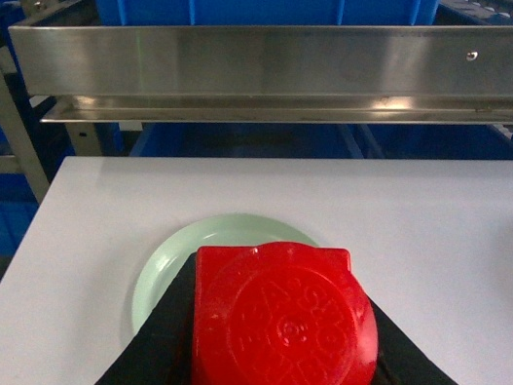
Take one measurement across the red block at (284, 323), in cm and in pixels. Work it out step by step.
Physical span ≈ 3.1 cm
Edge pixels: (194, 323), (376, 323)
Apparent span = 376 − 194 = 182 px
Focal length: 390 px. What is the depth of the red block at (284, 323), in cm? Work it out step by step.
Depth = focal length × physical span / apparent span = 390 × 3.1 / 182 = 6.6 cm
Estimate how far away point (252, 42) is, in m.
0.37
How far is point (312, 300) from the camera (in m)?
0.06
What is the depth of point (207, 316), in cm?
6.6
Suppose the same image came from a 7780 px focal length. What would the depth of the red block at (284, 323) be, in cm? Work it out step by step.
Depth = focal length × physical span / apparent span = 7780 × 3.1 / 182 = 132.5 cm
